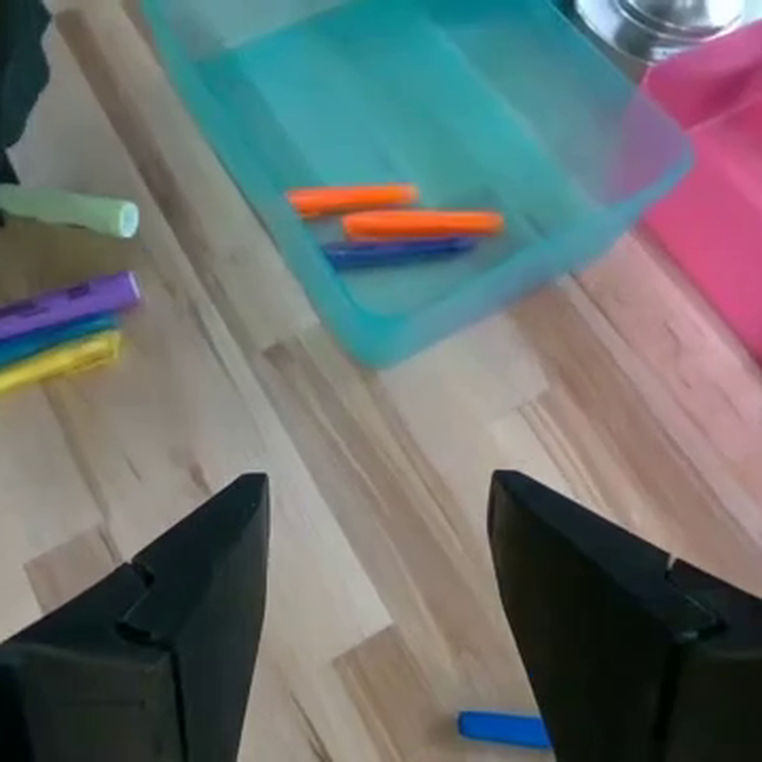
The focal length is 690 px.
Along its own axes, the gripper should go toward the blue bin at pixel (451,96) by 68 millimetres to the right and 72 millimetres up.
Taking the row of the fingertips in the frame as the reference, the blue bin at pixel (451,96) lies above it.
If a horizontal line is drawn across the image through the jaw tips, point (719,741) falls below it.
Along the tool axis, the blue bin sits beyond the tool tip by 355 millimetres.
